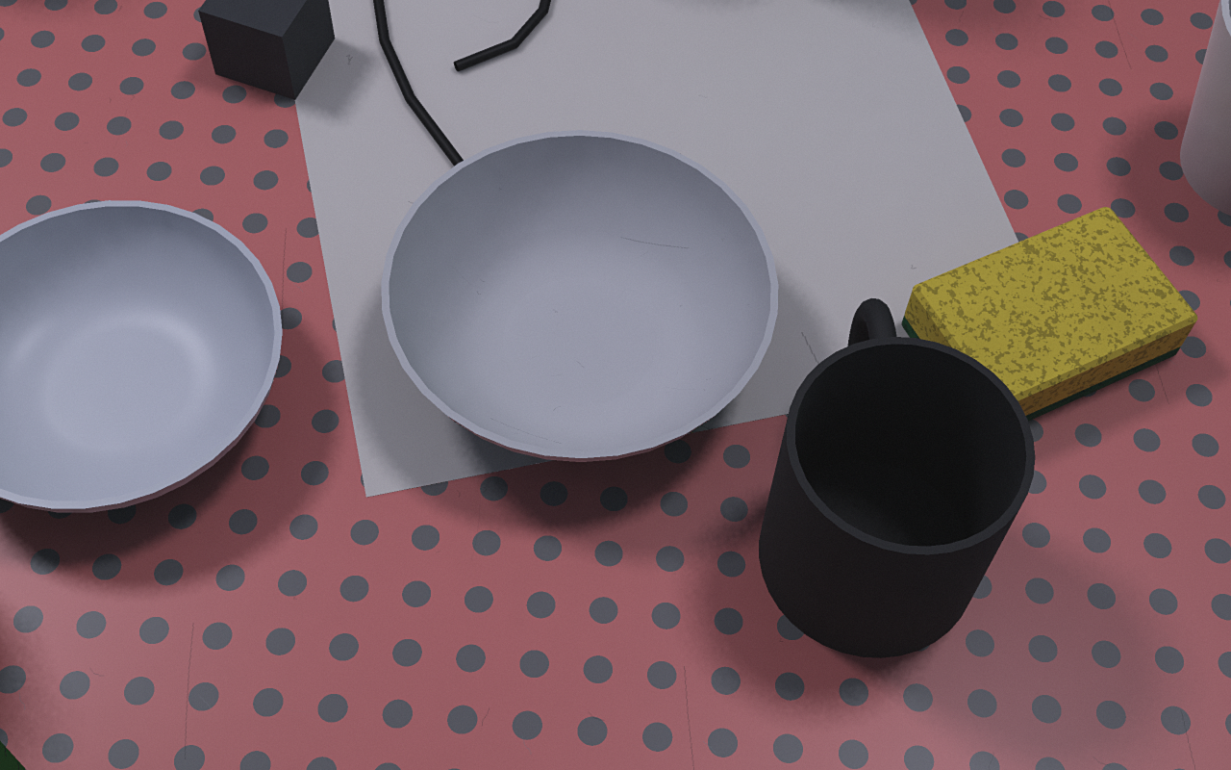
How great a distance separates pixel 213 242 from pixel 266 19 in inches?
4.46

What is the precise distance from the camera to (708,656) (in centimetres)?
60.1

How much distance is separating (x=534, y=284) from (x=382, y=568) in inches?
5.56

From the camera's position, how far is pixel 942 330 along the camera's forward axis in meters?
0.647

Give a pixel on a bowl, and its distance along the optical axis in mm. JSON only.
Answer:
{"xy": [127, 352], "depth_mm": 658}

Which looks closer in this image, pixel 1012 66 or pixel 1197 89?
pixel 1197 89

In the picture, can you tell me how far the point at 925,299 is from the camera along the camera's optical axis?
65.3 cm

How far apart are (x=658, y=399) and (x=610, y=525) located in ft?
0.187

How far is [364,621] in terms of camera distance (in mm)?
604

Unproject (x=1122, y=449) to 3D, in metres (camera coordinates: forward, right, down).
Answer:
(0.652, 0.206, 0.026)

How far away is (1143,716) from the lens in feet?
1.946

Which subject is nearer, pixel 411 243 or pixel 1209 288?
pixel 411 243

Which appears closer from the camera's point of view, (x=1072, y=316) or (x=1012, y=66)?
(x=1072, y=316)

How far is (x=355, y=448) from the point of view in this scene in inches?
25.29

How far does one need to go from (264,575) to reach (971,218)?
340mm

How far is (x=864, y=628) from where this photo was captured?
0.580 m

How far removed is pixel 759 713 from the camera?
0.590 meters

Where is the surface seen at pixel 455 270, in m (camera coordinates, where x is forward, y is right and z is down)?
(0.667, -0.066, -0.047)
